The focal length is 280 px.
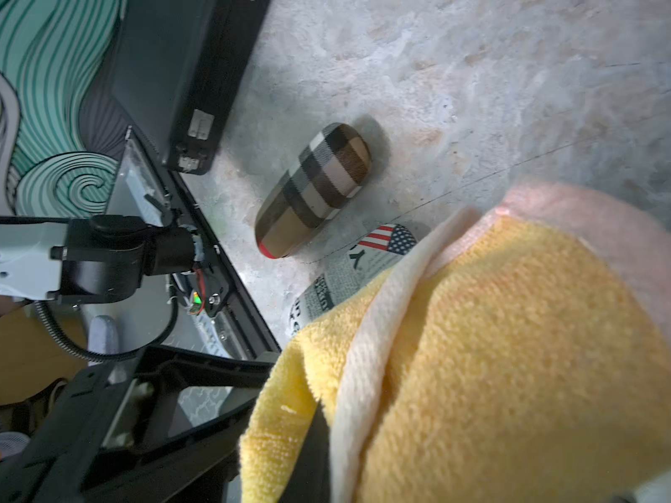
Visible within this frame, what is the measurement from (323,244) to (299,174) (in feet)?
0.25

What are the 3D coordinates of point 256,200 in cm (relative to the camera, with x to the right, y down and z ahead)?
(-10.0, -6.2, 37.0)

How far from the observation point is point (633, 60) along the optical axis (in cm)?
16.5

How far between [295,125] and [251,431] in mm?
303

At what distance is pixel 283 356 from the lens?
10.3cm

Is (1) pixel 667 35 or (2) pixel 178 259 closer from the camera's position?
(1) pixel 667 35

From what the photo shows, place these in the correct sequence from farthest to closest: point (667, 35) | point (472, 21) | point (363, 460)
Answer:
1. point (472, 21)
2. point (667, 35)
3. point (363, 460)

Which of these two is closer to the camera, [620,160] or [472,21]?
[620,160]

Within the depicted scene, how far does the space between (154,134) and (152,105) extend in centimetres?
3.7

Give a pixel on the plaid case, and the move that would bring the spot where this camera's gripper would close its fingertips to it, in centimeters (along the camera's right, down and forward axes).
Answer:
(313, 192), offset (-2.9, -10.2, 17.2)

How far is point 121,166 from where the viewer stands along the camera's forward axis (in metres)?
0.59

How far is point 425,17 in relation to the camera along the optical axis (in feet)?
0.78

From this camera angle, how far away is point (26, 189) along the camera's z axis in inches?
21.96

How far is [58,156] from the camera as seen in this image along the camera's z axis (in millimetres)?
549

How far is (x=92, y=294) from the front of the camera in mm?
302

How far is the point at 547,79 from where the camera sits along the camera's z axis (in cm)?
19.1

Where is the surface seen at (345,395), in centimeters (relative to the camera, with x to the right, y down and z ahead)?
(0.3, 3.4, 7.2)

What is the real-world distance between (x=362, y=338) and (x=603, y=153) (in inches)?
8.26

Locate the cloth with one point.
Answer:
(508, 348)

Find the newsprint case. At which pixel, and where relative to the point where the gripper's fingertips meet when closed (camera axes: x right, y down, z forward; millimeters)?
[355,269], offset (8, -36, 151)
